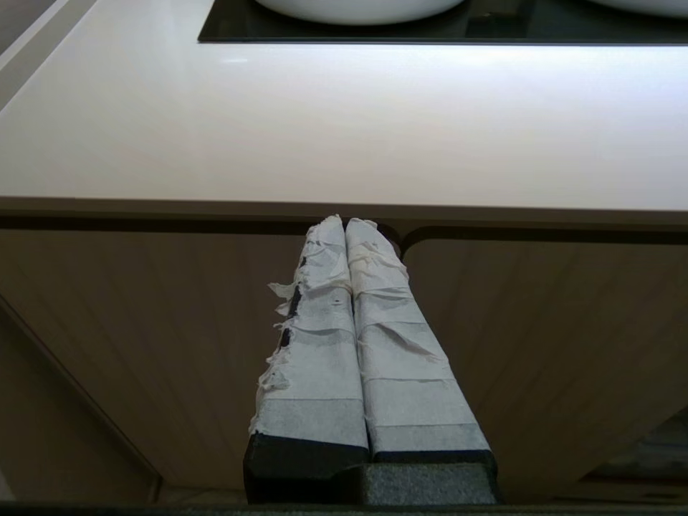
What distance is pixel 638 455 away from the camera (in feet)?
3.061

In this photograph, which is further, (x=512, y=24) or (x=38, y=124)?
(x=512, y=24)

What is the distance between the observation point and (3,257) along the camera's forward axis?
433mm

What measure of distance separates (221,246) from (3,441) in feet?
1.334

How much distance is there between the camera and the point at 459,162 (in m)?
0.423

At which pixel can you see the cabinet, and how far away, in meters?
(169, 344), 0.550 meters

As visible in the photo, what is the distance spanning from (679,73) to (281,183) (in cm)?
43.1

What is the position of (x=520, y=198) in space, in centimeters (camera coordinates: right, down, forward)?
(14.4, -4.9, 39.8)

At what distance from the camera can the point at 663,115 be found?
0.466 m

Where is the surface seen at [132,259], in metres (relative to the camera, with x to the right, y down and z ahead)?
(-0.206, 0.001, 0.437)

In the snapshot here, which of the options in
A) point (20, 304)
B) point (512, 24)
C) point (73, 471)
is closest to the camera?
point (20, 304)

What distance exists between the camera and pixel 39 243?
41.9 centimetres

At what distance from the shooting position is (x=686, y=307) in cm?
48.4

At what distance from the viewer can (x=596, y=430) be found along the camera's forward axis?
0.712 meters

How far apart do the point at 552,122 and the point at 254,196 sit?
0.954 ft

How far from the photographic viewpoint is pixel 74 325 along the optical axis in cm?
52.4

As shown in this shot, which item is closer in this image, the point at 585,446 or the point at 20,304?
the point at 20,304

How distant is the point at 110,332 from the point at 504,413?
540 mm
